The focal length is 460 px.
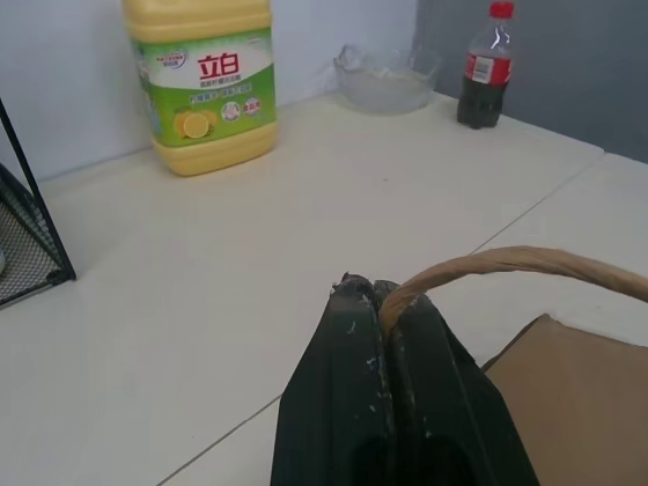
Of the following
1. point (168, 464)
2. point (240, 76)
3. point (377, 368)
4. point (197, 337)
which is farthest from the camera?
point (240, 76)

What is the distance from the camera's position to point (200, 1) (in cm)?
43.3

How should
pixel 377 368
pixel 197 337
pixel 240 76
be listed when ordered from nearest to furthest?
pixel 377 368
pixel 197 337
pixel 240 76

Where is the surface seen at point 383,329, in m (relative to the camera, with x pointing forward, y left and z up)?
(0.073, -0.010, -0.014)

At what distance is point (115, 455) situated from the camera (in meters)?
0.265

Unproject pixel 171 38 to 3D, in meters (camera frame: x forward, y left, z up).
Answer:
(0.430, 0.141, 0.190)

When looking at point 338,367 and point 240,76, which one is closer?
point 338,367

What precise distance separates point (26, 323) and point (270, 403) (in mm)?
204

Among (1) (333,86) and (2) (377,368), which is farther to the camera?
(1) (333,86)

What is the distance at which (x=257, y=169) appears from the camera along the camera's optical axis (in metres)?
0.547

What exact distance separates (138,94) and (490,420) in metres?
0.582

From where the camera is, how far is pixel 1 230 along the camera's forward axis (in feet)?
1.413

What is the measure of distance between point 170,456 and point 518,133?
1.919 feet

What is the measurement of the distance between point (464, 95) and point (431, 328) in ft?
2.044

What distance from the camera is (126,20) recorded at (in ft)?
1.394

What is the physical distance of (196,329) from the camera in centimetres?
34.6

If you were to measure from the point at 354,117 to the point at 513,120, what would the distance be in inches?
9.18

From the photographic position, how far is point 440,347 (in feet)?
0.218

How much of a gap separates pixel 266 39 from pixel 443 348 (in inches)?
19.21

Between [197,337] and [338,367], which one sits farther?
[197,337]

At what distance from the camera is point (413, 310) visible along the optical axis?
0.074 m

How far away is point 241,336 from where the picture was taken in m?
0.339

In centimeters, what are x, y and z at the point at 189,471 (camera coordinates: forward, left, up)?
(25.7, 7.7, -13.1)
